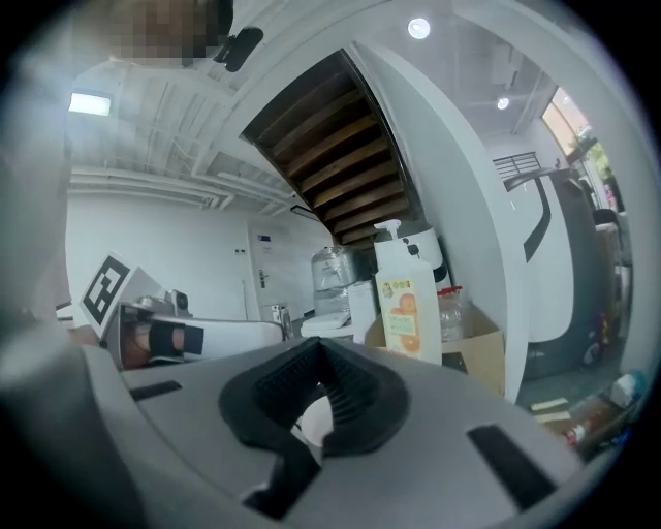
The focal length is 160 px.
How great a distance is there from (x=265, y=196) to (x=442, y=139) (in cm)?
252.1

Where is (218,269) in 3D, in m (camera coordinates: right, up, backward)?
(-1.610, -0.087, -2.022)

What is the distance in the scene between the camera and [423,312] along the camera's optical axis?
21.9cm

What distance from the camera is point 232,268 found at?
2.218 meters

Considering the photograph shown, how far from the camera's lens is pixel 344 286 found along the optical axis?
59.15 inches

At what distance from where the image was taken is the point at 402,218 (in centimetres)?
202.1

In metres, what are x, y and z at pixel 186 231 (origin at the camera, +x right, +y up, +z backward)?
(-1.977, 0.437, -1.718)

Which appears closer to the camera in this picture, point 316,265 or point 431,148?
point 431,148

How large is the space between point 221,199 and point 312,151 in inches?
62.22

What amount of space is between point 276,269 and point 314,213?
4.751 ft

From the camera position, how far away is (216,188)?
1788 mm

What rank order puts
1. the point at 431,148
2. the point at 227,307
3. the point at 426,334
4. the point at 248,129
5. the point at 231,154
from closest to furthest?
the point at 426,334, the point at 431,148, the point at 248,129, the point at 231,154, the point at 227,307

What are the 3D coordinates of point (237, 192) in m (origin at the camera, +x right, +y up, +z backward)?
(-1.383, 1.074, -2.063)

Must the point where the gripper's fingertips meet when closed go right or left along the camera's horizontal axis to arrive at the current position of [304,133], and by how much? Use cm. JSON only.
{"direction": "left", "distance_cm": 23.1}

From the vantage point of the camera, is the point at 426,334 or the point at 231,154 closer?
the point at 426,334

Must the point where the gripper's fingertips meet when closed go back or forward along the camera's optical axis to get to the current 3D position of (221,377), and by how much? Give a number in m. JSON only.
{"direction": "back", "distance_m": 0.058}

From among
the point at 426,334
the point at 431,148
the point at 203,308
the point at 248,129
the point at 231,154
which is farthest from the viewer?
the point at 203,308

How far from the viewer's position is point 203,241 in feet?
6.289

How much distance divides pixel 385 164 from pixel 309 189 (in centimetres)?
95.6

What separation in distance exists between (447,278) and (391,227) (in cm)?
109.9

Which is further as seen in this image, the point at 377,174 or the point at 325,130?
the point at 377,174

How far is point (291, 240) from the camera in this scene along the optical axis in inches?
137.02

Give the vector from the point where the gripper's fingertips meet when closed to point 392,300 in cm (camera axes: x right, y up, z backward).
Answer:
(12.3, -1.3, -15.6)

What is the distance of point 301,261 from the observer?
3552 mm

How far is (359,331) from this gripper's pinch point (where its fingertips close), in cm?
101.6

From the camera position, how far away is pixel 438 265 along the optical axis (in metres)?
1.018

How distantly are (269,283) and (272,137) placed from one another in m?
2.248
